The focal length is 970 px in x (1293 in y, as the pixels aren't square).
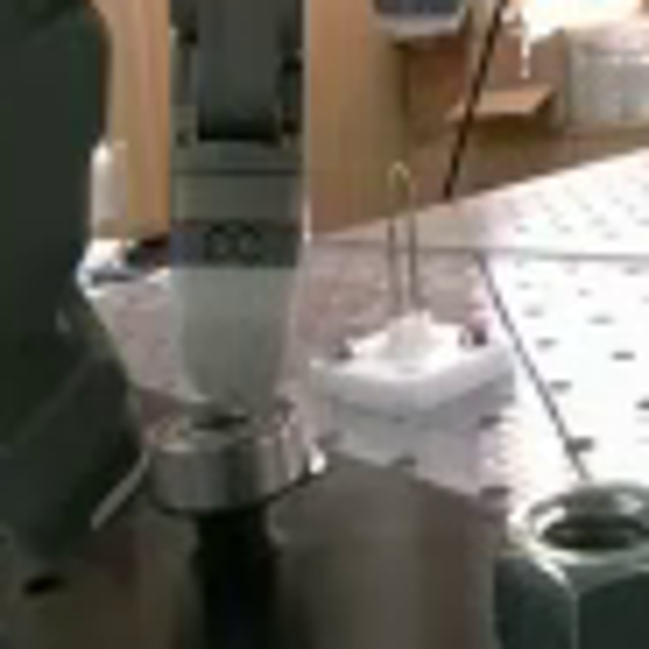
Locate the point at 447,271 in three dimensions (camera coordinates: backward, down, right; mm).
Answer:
(-372, -15, 48)

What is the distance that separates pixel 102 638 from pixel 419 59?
3.495 metres

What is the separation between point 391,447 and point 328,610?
7.4cm

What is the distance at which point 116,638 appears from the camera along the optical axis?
13.3 cm

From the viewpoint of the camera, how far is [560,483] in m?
0.173

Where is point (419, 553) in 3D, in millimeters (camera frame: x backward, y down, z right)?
(-141, 25, 14)

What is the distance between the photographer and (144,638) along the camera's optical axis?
0.431ft

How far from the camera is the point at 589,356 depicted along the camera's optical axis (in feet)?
0.793

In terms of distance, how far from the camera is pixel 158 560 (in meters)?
0.153

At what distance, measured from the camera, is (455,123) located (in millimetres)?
3373

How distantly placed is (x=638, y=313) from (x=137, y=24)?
269.2cm

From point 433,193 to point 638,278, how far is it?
3.272 metres

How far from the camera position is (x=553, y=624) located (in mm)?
87

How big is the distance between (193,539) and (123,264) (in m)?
0.855

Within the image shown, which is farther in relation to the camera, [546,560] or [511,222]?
[511,222]

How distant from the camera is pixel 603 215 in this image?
1.446ft

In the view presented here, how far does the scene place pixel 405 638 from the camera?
0.397 ft

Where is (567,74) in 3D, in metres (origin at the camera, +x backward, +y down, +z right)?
(-2.978, -0.586, 0.757)
